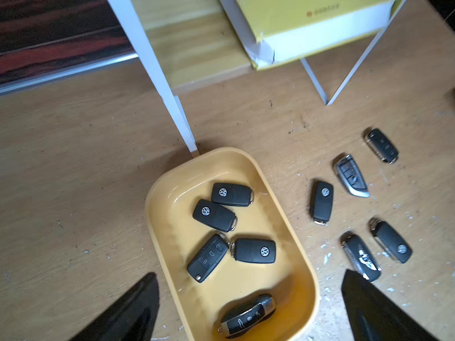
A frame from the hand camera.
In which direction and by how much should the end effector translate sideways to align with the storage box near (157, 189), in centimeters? left: 12.7
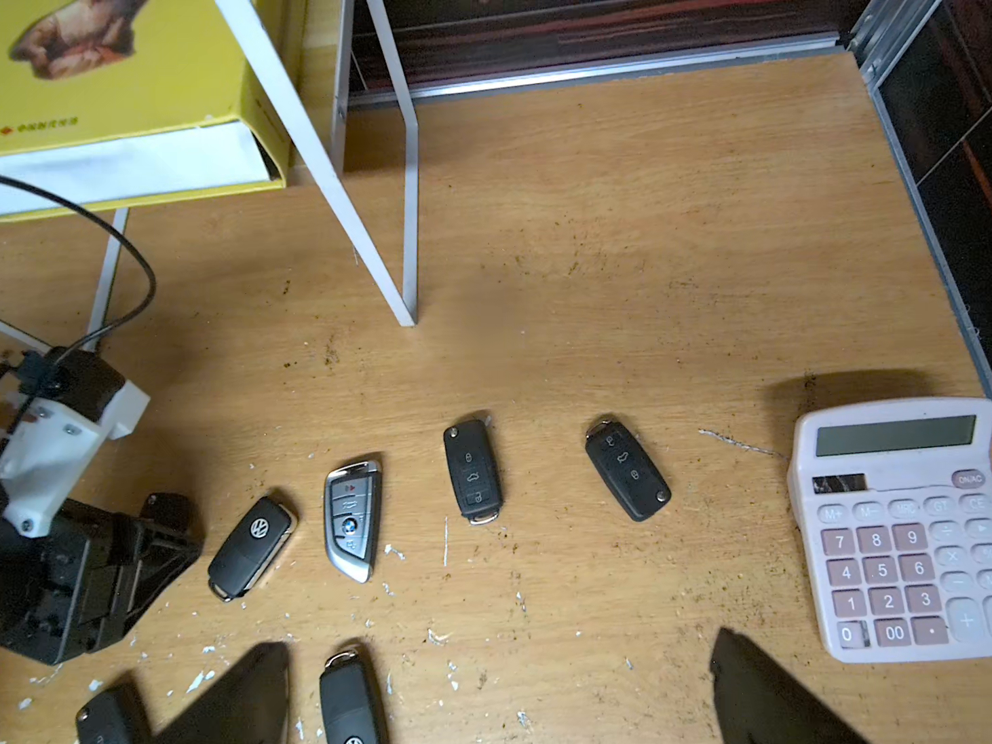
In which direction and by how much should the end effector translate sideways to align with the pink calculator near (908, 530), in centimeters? right: 25.4
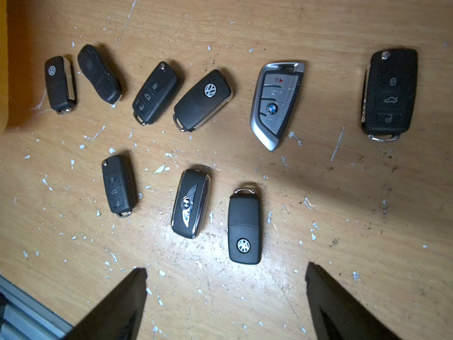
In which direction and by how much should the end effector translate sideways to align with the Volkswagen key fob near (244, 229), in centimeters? right: 2.0
